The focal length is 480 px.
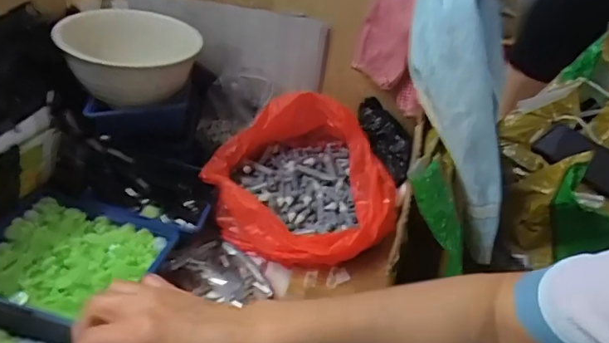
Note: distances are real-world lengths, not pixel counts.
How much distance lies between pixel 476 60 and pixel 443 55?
1.33 inches

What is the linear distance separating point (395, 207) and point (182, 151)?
29.3cm

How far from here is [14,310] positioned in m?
0.412

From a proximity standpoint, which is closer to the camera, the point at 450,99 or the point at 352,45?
the point at 450,99

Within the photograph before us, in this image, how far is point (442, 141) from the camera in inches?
21.09

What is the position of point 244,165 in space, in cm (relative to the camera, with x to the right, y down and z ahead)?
(-8.1, -0.8, 65.0)

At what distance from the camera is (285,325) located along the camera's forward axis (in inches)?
13.10

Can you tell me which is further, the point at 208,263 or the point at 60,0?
the point at 60,0

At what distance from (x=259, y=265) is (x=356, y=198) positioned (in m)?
0.151

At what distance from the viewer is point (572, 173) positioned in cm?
52.4

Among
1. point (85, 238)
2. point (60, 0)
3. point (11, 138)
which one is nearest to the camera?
point (11, 138)

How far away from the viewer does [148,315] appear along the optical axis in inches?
12.23

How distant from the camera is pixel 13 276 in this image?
447 mm

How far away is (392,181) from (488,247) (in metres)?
0.141

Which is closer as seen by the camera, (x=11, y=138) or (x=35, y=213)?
(x=11, y=138)

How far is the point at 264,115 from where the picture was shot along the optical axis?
2.042 ft

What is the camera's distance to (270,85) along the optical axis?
73.0 centimetres

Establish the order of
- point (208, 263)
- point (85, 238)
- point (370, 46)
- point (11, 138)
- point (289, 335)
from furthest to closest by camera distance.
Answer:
point (370, 46) > point (208, 263) > point (85, 238) > point (11, 138) > point (289, 335)

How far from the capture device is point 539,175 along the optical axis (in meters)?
0.582

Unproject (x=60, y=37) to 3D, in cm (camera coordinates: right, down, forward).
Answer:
(-28.8, -15.7, 57.6)

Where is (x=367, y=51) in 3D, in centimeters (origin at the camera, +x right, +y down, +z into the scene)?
(8.1, -15.3, 61.4)

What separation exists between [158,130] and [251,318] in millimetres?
364

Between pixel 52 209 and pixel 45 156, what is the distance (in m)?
0.058
